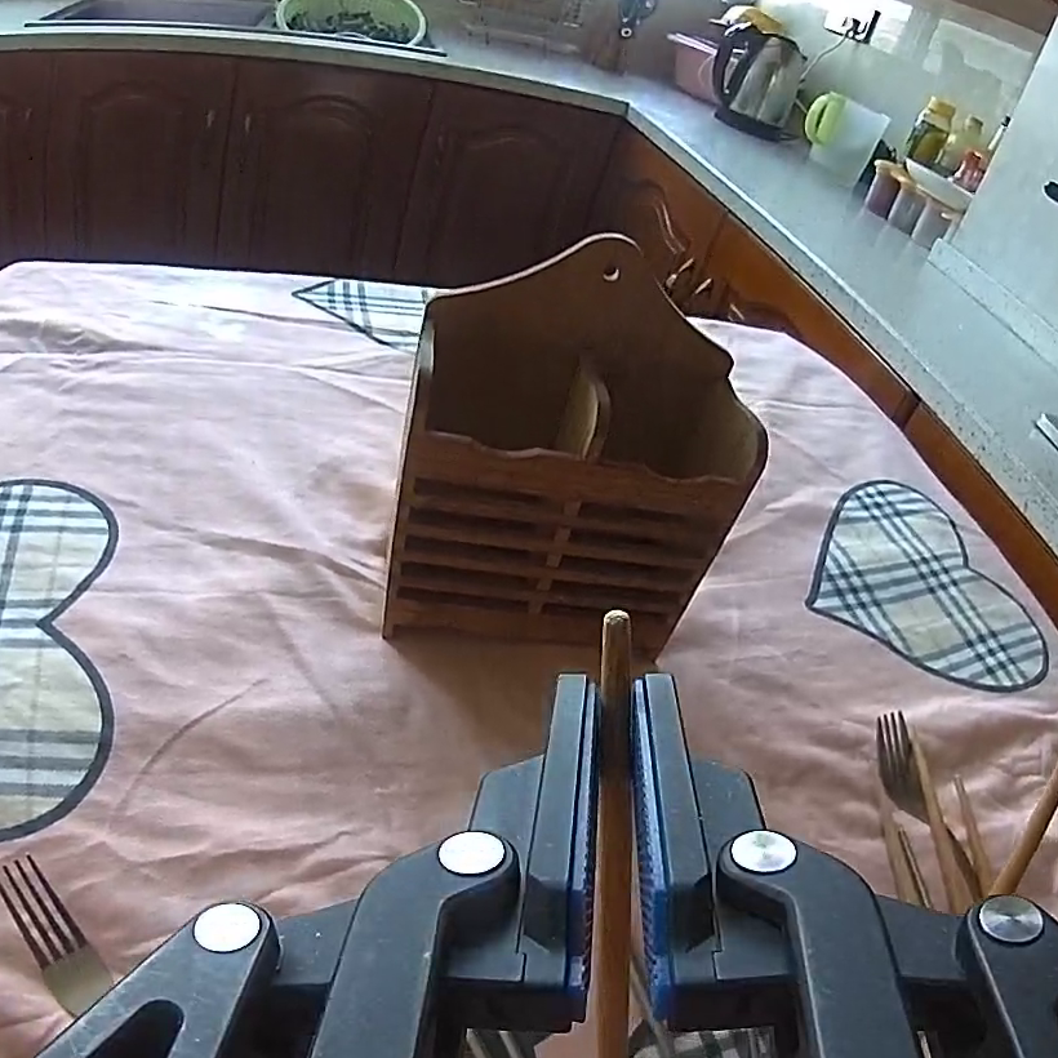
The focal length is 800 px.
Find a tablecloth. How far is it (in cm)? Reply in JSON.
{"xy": [213, 592], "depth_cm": 33.6}
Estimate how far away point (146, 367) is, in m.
0.439
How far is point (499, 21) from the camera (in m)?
1.509
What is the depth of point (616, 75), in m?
1.563
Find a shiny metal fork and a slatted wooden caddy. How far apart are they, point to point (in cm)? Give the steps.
Shiny metal fork: pixel (45, 928), depth ≈ 19.3 cm
Slatted wooden caddy: pixel (569, 492), depth ≈ 32.1 cm
Gap across the image ≈ 23.6 cm
Depth gap = 32.1 − 19.3 = 12.8 cm
Distance = √(gap across the image² + depth gap²) = √(23.6² + 12.8²) = 26.8 cm
